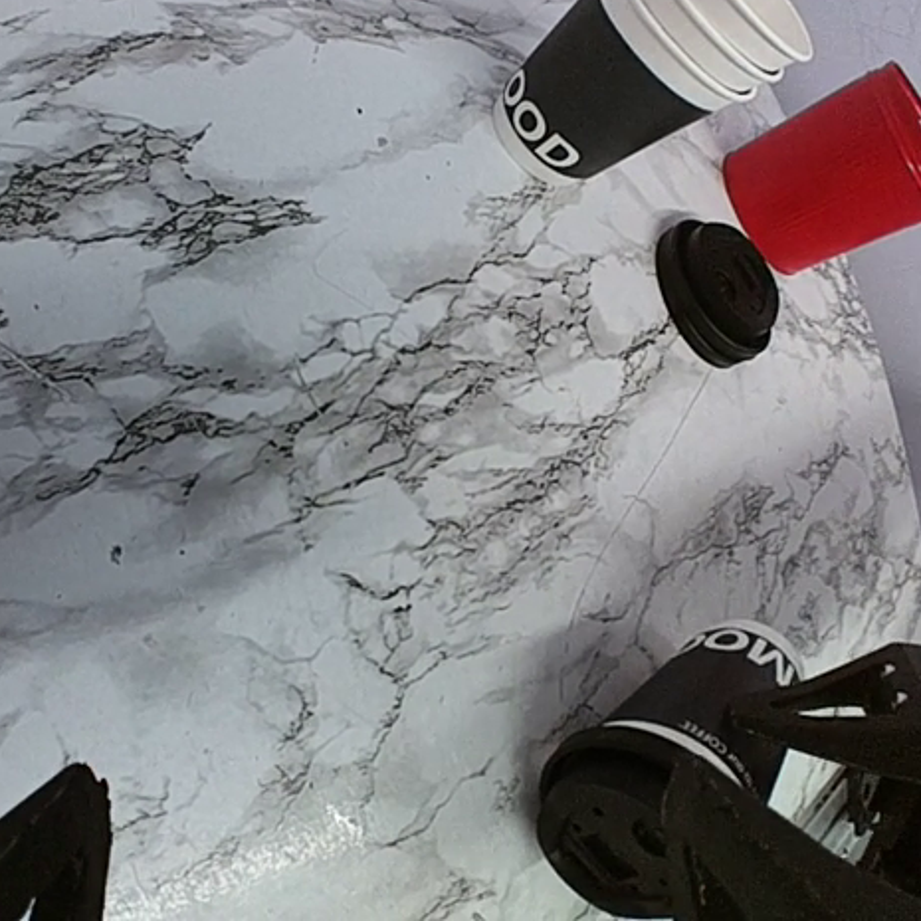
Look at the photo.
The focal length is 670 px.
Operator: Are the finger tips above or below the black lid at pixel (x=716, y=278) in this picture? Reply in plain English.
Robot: The finger tips appear below the black lid at pixel (x=716, y=278) in the picture.
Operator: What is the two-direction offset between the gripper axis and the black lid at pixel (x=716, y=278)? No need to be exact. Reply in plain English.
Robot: You'd move 18 cm right and 4 cm up.
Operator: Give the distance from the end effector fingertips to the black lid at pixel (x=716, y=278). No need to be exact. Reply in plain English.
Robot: Approximately 33 cm.
